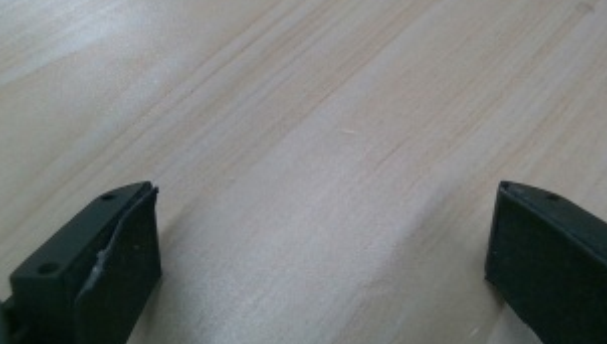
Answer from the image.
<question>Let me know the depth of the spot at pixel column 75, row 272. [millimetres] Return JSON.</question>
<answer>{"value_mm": 63}</answer>
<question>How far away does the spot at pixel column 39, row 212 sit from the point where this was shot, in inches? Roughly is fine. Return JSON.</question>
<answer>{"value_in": 4}</answer>
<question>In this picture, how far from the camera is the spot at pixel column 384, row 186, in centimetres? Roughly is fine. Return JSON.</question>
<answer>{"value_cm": 12}</answer>
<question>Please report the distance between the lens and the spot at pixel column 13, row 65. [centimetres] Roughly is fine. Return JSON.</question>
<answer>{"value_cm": 13}</answer>
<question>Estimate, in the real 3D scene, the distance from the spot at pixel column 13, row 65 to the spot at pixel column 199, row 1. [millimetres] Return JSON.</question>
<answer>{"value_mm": 64}</answer>
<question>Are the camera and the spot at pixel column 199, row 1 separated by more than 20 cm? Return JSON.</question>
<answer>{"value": false}</answer>
